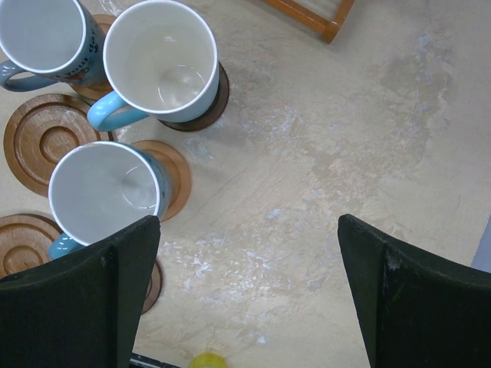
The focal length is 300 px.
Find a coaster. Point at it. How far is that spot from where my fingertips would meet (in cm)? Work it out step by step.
Where the fingertips would meet: pixel (248, 220), depth: about 15.0 cm
Coaster: pixel (48, 126), depth: about 31.3 cm
Ahead = object depth - fingertip depth = 31.3 - 15.0 = 16.3 cm
Right of the fingertips: about -21.1 cm
Down from the fingertips: about -8.1 cm
Total distance = sqrt(ahead^2 + right^2 + down^2) = sqrt(16.3^2 + (-21.1)^2 + (-8.1)^2) = 27.9 cm
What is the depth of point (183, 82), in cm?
31.5
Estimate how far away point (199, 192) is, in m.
0.335
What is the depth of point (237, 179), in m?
0.337
